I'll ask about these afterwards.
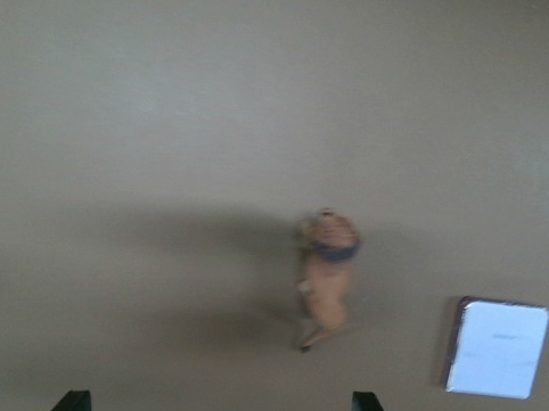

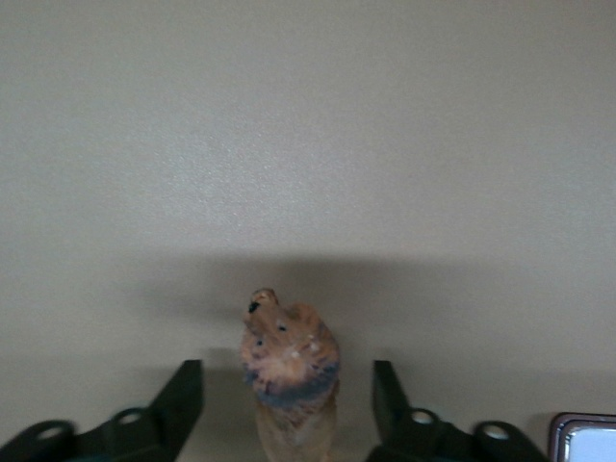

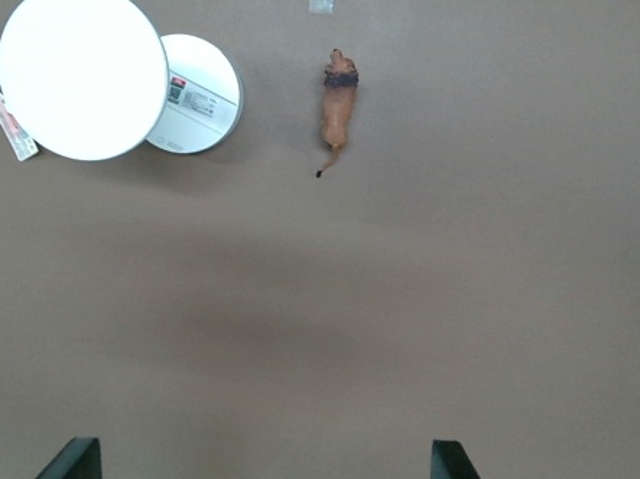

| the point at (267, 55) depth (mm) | 583 |
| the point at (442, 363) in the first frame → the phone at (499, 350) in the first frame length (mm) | 50 |
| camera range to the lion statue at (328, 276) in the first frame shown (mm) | 320 |
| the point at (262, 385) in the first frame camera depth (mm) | 375 |
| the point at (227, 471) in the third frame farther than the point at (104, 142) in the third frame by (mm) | 308 |
